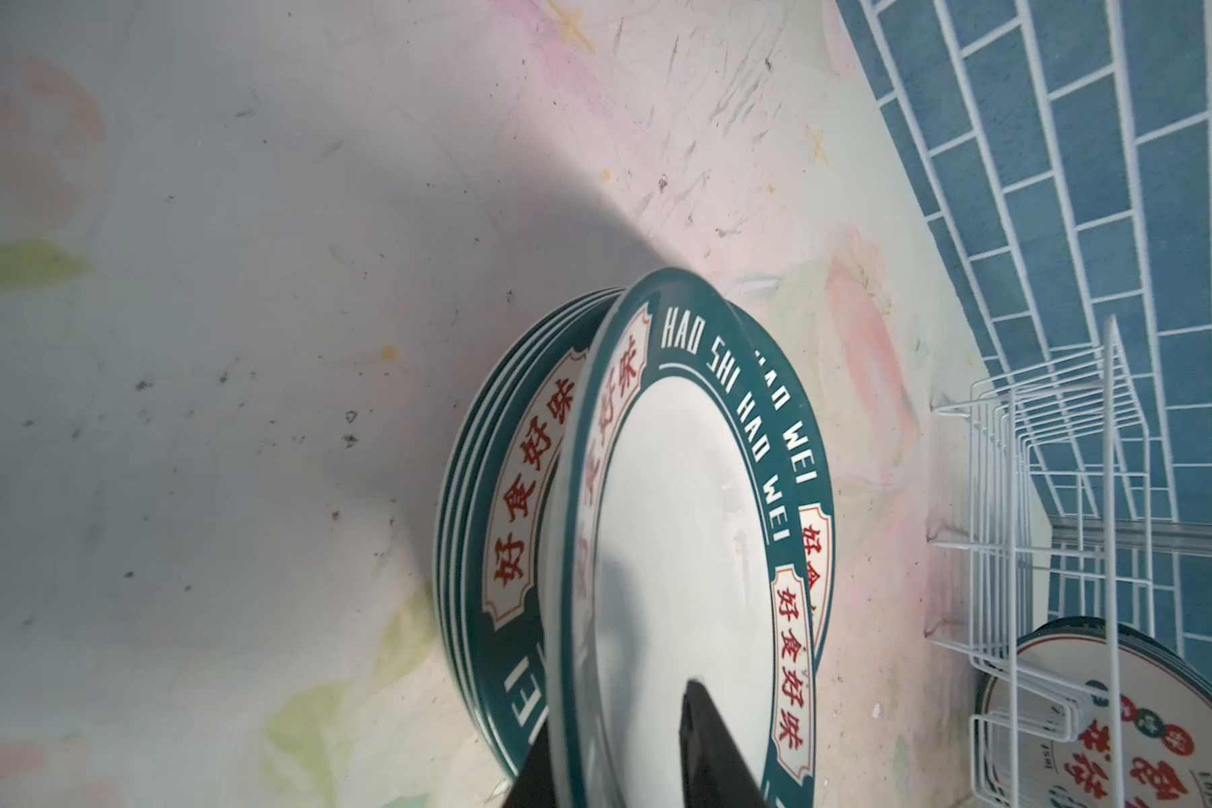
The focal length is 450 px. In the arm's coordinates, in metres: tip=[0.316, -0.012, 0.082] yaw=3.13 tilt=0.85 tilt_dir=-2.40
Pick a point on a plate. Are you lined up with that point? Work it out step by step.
Plate: at (675, 587)
Where the gripper would land if lowered straight down: (530, 650)
Error right in the picture: about 0.059 m
Error up in the picture: about 0.007 m
Picture right, in the arm's axes = (cos(yaw), sin(yaw)) = (cos(3.13), sin(3.13)) = (-1.000, 0.012)
Picture up, in the arm's axes = (-sin(yaw), cos(yaw)) = (-0.012, -1.000)
Move = error right * picture right + error up * picture up = 0.059 * (-1.000, 0.012) + 0.007 * (-0.012, -1.000) = (-0.059, -0.006) m
Goal = tip + move = (0.316, -0.012) + (-0.059, -0.006) = (0.257, -0.018) m
Length of the move = sqrt((-0.059)^2 + (-0.006)^2) = 0.059 m
Lined up (within 0.02 m)? 0.059 >= 0.02, so no
